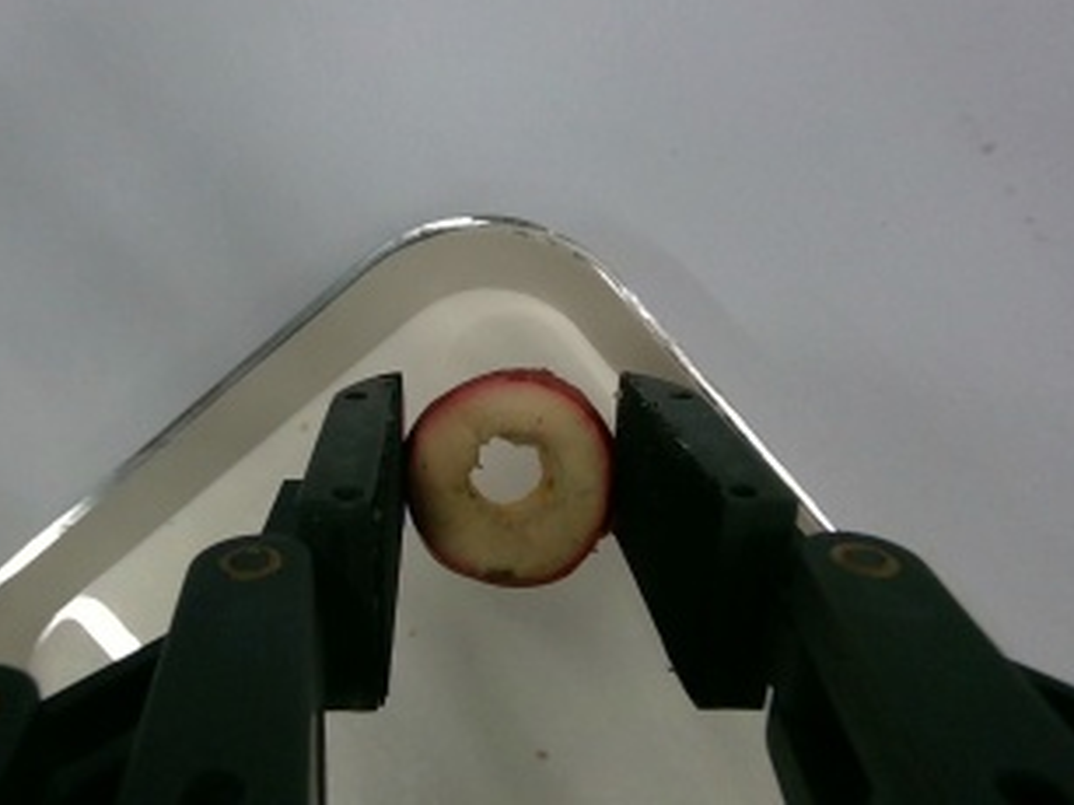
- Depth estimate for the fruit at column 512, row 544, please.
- 87 millimetres.
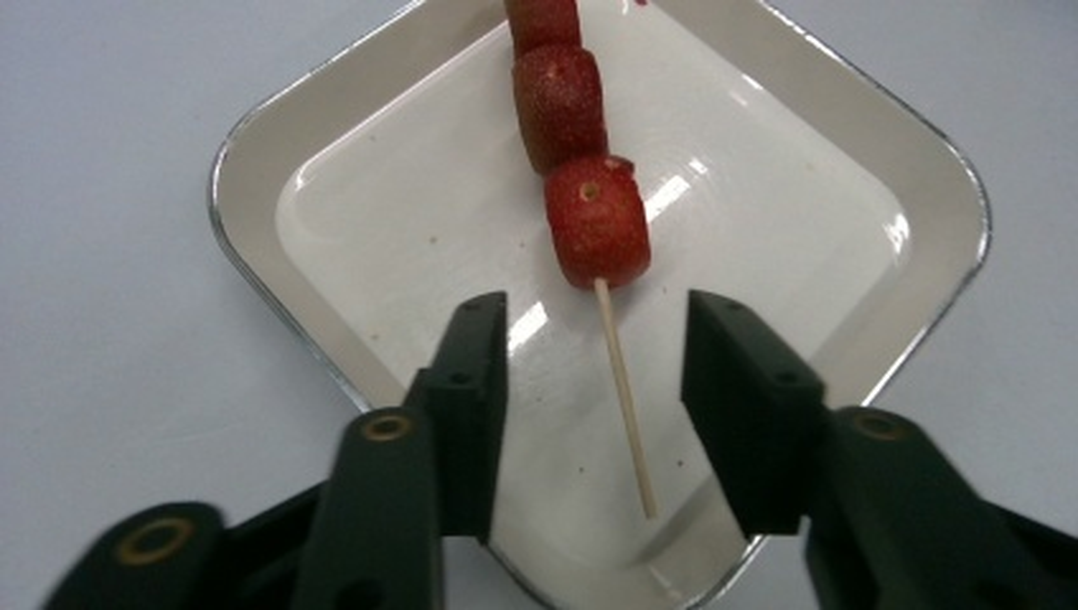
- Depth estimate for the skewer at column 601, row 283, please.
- 109 millimetres.
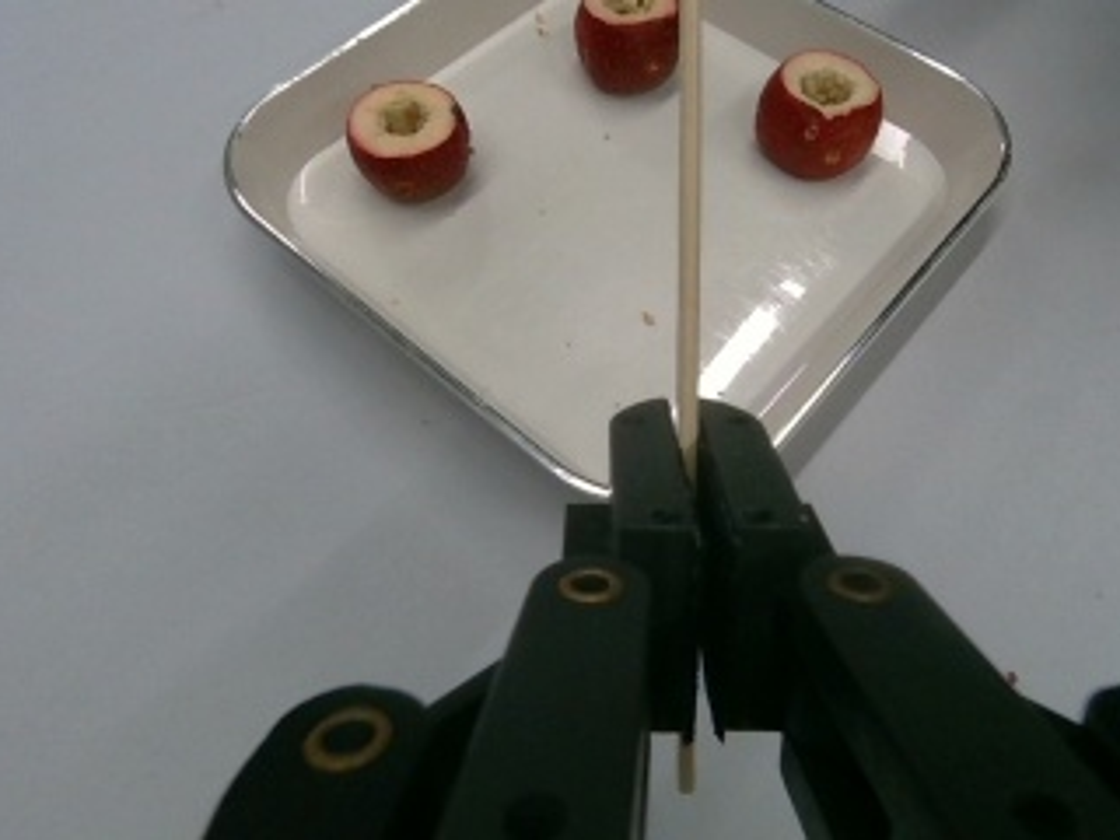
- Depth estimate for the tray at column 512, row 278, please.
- 181 millimetres.
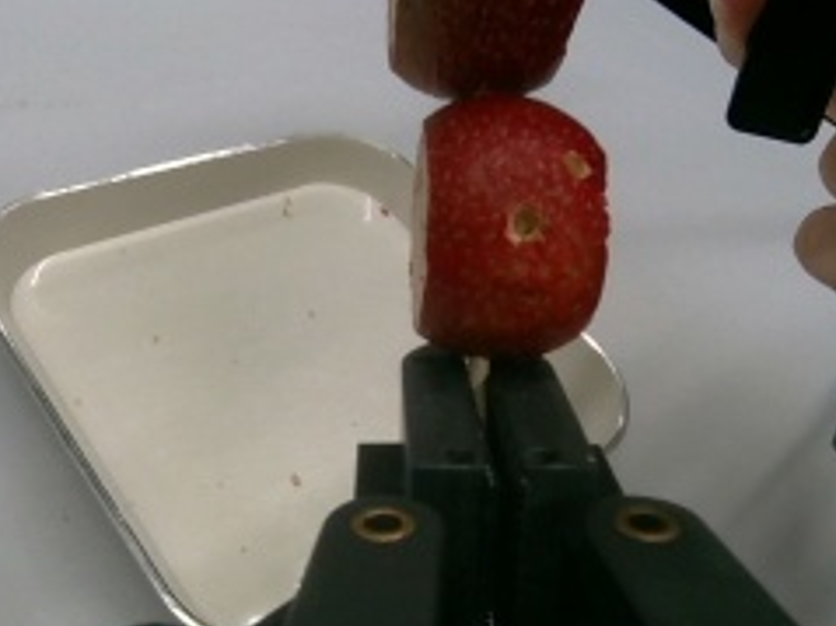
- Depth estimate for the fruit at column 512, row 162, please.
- 90 millimetres.
